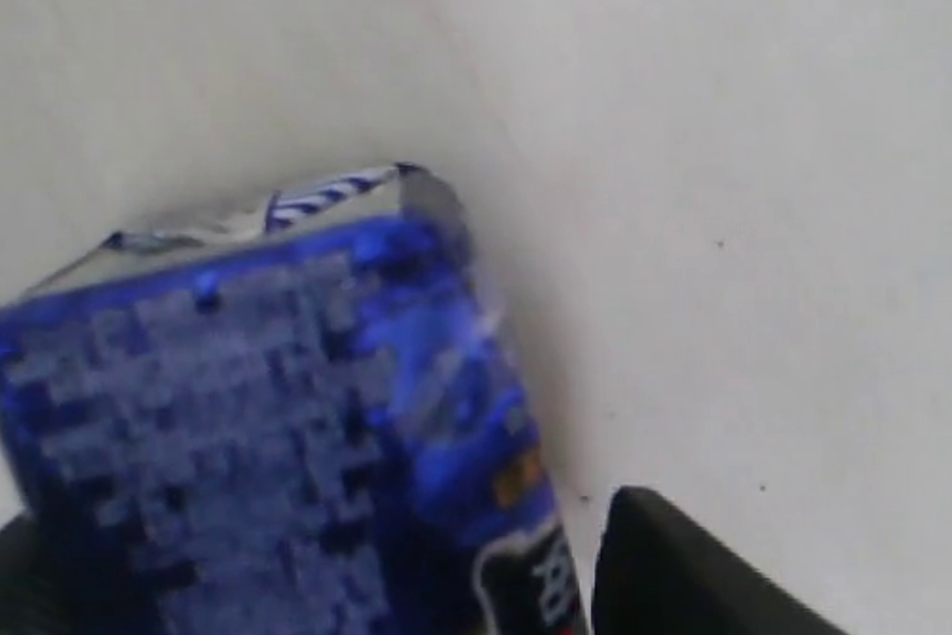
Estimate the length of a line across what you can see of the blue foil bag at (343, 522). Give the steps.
Real size ≈ 4.5 cm
Edges: (75, 612), (540, 457)
Size in pixels = √((540 - 75)² + (612 - 457)²) = 490 px
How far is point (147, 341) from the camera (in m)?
0.08
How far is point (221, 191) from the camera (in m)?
0.12
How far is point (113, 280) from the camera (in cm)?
7.8
